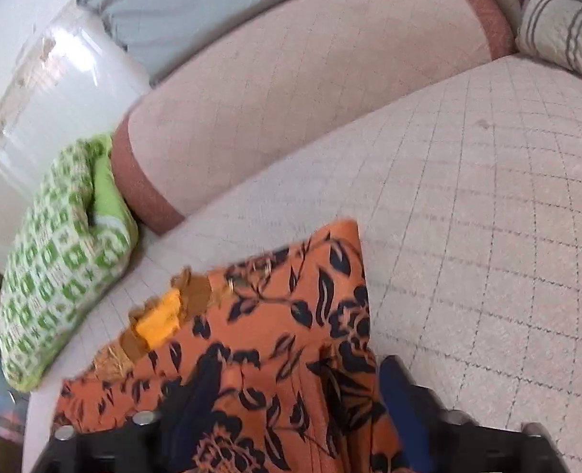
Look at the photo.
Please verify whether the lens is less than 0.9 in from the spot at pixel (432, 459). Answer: No.
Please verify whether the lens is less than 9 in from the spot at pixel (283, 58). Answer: No.
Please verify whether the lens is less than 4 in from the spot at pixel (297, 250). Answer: No.
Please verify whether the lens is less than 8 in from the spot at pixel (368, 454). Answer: Yes.
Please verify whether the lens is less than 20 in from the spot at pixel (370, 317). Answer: Yes.
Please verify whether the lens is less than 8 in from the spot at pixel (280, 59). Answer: No.
